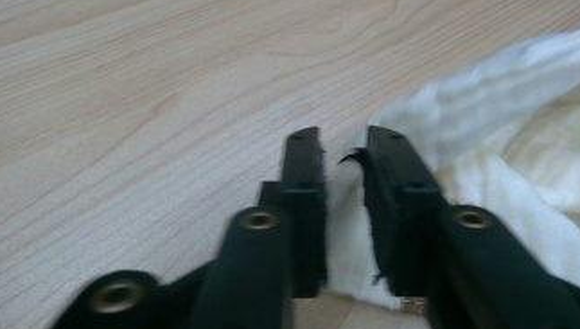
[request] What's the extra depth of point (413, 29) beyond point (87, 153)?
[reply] 4.0 centimetres
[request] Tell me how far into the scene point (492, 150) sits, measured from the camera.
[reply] 13.8 centimetres
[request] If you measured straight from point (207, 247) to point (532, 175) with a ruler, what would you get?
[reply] 11.8 centimetres
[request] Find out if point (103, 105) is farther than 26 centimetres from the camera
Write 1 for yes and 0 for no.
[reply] 0
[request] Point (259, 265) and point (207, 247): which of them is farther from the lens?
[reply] Point (207, 247)
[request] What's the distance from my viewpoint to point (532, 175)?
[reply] 13.4 centimetres
